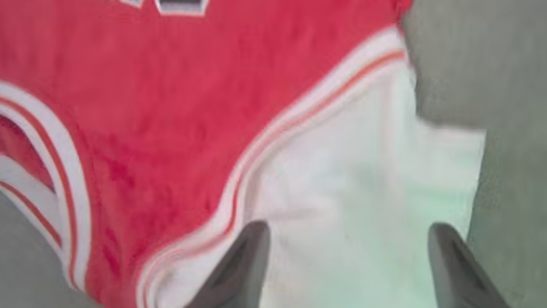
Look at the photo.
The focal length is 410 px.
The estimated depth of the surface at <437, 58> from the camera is 6.4 in.
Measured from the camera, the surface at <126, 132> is 8.4 in away.
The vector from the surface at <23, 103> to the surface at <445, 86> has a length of 8.3 in.
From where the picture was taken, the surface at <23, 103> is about 9.1 in away.
